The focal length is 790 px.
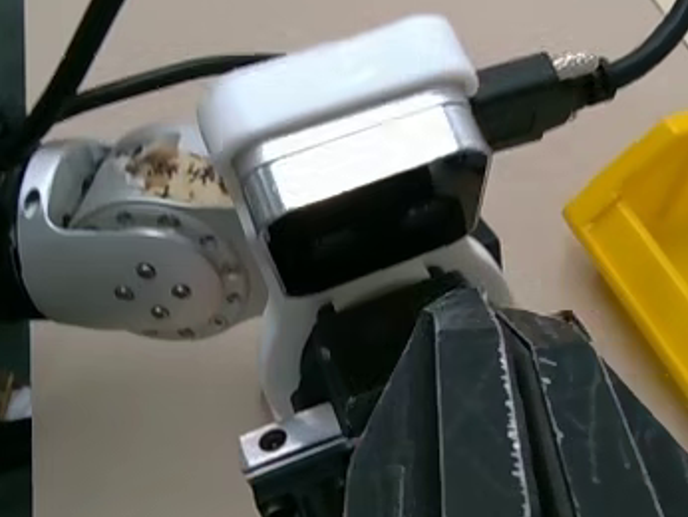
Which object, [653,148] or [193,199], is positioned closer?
[193,199]

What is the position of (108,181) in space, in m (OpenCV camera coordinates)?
(-0.067, -0.022, 0.235)

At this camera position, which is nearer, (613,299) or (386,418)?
(386,418)

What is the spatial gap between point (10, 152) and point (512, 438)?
18.5 centimetres

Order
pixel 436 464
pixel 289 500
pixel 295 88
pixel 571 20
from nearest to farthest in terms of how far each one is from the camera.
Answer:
pixel 436 464 → pixel 295 88 → pixel 289 500 → pixel 571 20

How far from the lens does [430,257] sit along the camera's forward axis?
0.156m

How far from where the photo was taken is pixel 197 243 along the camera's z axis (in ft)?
0.754

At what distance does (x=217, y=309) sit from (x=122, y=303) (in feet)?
0.092

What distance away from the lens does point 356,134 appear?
124 mm

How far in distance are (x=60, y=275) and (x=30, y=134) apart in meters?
0.050

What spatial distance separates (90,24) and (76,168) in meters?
0.080

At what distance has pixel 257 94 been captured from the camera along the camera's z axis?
0.124m

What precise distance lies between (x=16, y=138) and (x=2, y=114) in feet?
0.068

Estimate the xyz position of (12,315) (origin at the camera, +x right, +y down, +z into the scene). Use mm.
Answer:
(-103, 18, 260)

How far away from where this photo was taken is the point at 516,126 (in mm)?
157

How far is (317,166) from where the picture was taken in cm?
12.3

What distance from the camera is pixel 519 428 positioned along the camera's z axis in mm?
65

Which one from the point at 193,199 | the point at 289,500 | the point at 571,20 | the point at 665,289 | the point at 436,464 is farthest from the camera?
the point at 571,20

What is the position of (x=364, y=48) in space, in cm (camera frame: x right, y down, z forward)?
(0.4, -3.3, 12.5)

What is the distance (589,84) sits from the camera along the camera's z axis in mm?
154

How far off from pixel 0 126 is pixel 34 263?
0.133 feet

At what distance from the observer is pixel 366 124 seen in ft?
0.407

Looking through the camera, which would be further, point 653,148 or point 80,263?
point 653,148
